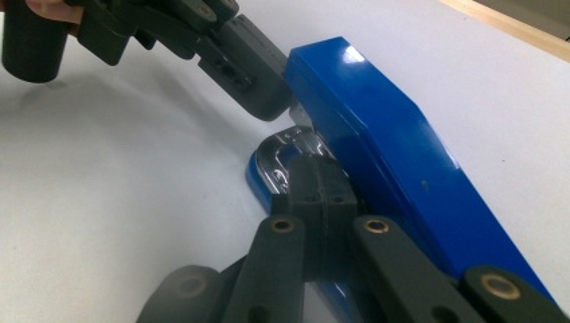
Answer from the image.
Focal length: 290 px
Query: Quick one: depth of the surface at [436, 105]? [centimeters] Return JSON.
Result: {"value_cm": 18}
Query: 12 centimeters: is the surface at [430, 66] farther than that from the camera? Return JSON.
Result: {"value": true}
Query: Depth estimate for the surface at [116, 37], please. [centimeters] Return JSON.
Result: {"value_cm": 11}
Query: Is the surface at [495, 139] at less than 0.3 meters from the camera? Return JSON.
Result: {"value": true}
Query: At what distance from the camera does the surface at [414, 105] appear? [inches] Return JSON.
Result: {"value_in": 4}
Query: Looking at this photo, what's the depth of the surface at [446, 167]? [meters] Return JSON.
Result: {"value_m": 0.08}
